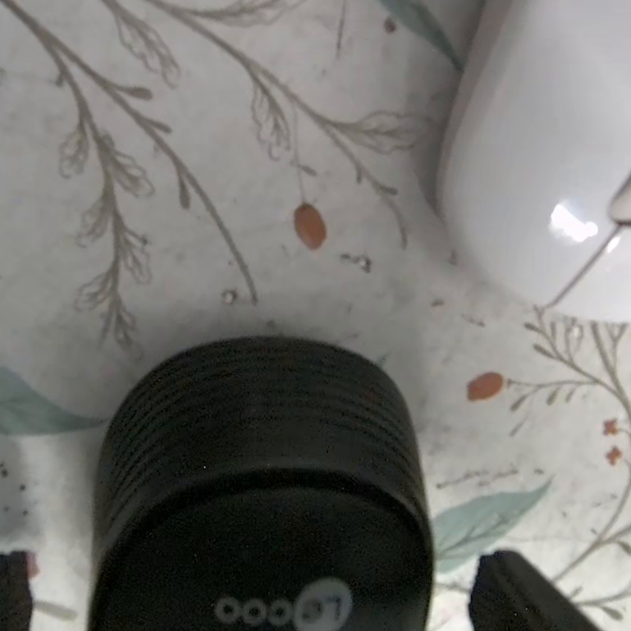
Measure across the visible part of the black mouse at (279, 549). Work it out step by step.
True size ≈ 5.3 cm
Edge pixels: (92, 545), (434, 554)
Size in pixels = √((434 − 92)² + (554 − 545)²) = 342 px
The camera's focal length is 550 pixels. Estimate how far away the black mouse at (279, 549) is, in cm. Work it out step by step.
Depth = focal length × true size / size in pixels = 550 × 5.3 / 342 = 8.5 cm
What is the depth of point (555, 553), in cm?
12.5
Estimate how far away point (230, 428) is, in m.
0.081
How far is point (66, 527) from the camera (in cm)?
10.7
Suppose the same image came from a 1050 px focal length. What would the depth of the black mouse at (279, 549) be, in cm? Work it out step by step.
Depth = focal length × true size / size in pixels = 1050 × 5.3 / 342 = 16.3 cm
